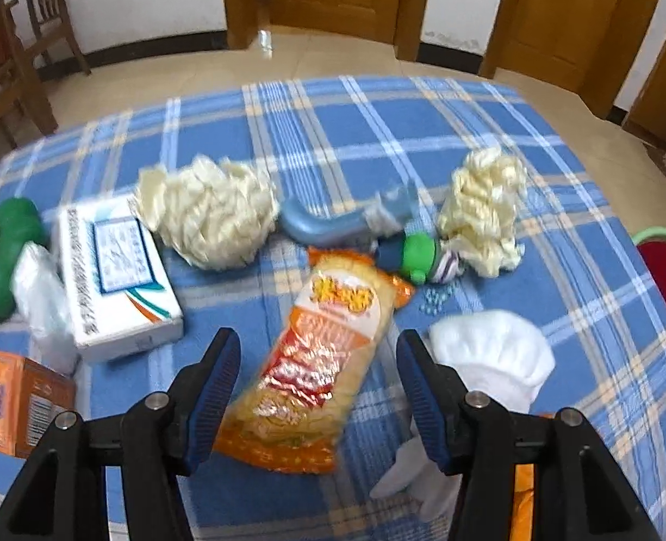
farther from lens, the blue plaid tablecloth at x=517, y=135 or the orange snack bag at x=321, y=363: The blue plaid tablecloth.
farther from lens, pixel x=62, y=172 or the white box at x=120, y=271: Pixel x=62, y=172.
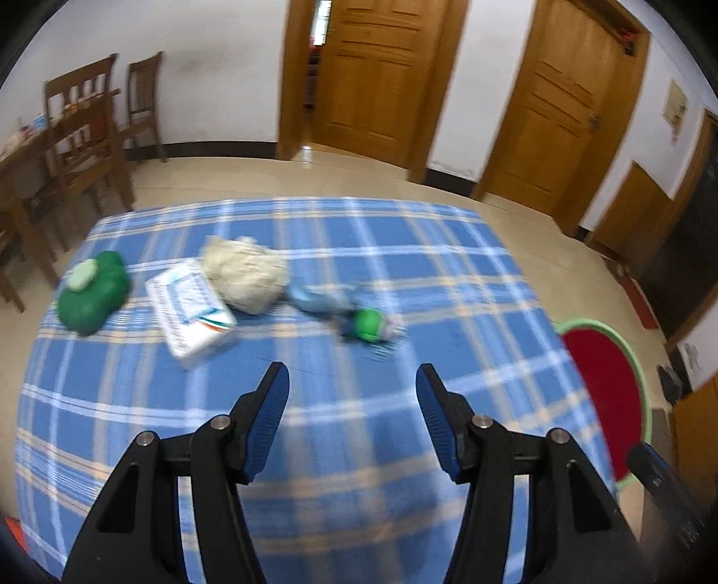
farther from lens, pixel x=349, y=465 or the crumpled wad at x=245, y=274: The crumpled wad at x=245, y=274.
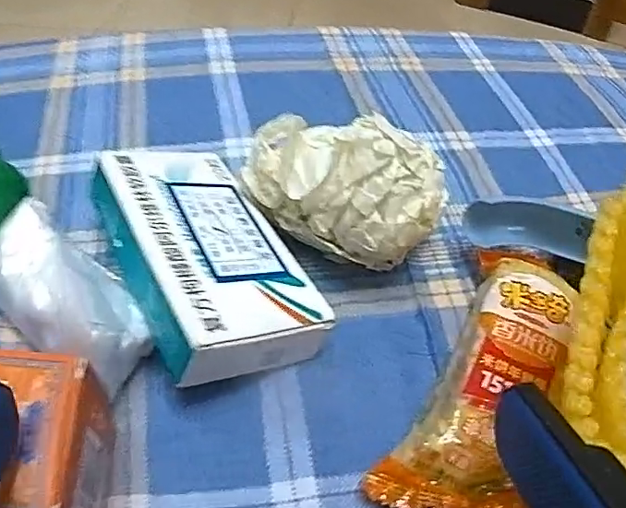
farther from lens, the white medicine box at x=217, y=263 or pixel x=65, y=507: The white medicine box at x=217, y=263.
